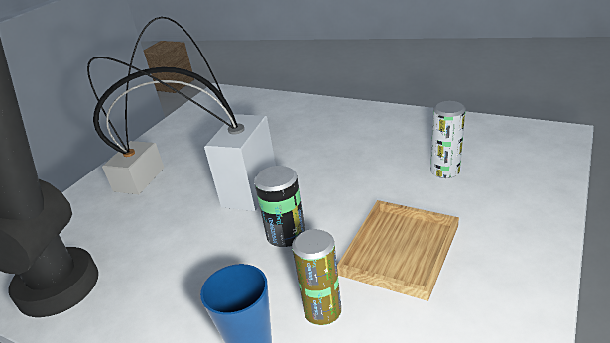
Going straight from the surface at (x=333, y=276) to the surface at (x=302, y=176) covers 367 millimeters.
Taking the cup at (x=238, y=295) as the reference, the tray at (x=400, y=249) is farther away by 120 millimeters.
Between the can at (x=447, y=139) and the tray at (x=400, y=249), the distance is 221 millimeters.
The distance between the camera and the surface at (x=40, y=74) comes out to 1949 millimeters.
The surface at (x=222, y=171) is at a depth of 842 millimeters.
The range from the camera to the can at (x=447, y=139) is 841 millimeters.
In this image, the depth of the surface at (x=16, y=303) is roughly 712 millimeters.
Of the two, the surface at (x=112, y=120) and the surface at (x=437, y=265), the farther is the surface at (x=112, y=120).
